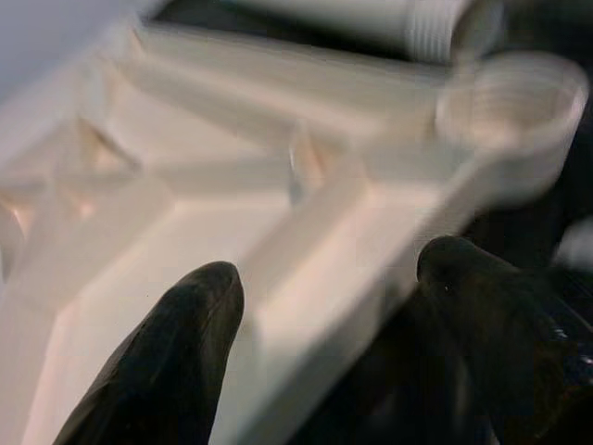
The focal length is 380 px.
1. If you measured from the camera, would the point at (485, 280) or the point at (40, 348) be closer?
point at (485, 280)
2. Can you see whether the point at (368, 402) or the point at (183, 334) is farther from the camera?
point at (368, 402)
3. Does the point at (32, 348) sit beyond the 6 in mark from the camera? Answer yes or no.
yes
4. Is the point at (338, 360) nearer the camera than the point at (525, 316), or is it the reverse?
point at (525, 316)
